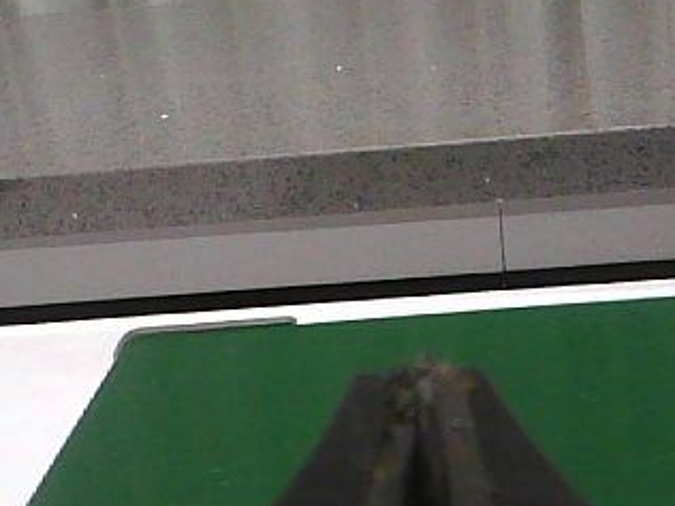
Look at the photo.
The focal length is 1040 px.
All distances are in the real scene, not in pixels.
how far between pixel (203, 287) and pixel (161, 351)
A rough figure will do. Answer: Approximately 200 mm.
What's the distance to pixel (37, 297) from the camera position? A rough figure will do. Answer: Approximately 671 mm.
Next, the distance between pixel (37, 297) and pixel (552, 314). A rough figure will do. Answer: Approximately 360 mm.
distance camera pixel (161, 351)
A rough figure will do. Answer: Approximately 458 mm.
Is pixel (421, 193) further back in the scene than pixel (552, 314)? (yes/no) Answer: Yes.
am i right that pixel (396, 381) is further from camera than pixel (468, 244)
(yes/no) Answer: No.
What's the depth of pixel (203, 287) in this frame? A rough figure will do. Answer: Approximately 657 mm.
